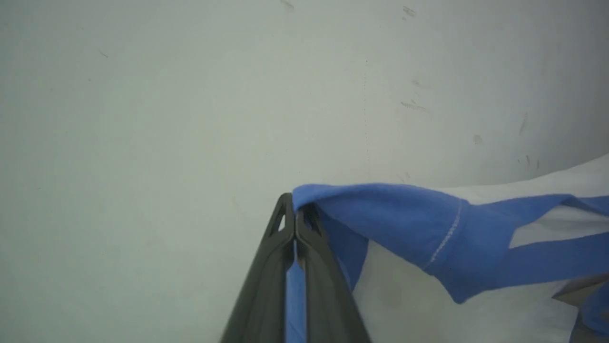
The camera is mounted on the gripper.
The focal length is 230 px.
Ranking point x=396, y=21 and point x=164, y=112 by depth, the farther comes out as point x=164, y=112.
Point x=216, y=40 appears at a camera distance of 23.6 cm.
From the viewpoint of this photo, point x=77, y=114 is 24.9 cm away.
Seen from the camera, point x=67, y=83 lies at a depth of 24.0 cm.
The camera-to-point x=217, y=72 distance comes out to 25.0 cm.
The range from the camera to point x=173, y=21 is 22.8 cm.
